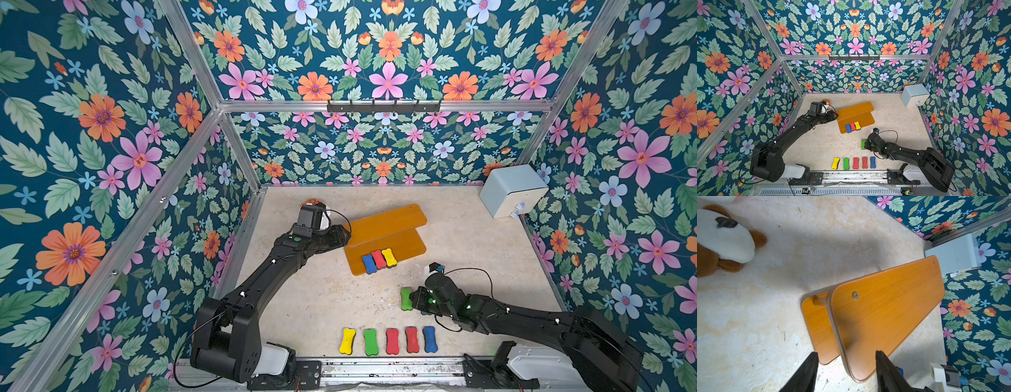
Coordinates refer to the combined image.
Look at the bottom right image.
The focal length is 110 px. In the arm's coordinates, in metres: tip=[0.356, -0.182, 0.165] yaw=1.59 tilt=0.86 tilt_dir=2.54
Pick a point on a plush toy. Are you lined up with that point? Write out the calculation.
Plush toy: pixel (722, 238)
Going straight down, the gripper lands at: (846, 355)
Offset right in the picture ≈ -0.125 m
Offset up in the picture ≈ 0.129 m
Picture right, in the arm's axes = (cos(yaw), sin(yaw)) = (cos(1.59), sin(1.59)) = (-0.019, 1.000)
Picture up, in the arm's axes = (-sin(yaw), cos(yaw)) = (-1.000, -0.019)
Move = offset right · picture right + offset up · picture up = -0.125 · (-0.019, 1.000) + 0.129 · (-1.000, -0.019) = (-0.127, -0.127) m
New position = tip + move = (0.356, -0.182) + (-0.127, -0.127) = (0.229, -0.309) m
Length of the move = √((-0.127)² + (-0.127)²) = 0.180 m
Lined up (within 0.02 m)? 0.180 ≥ 0.02, so no
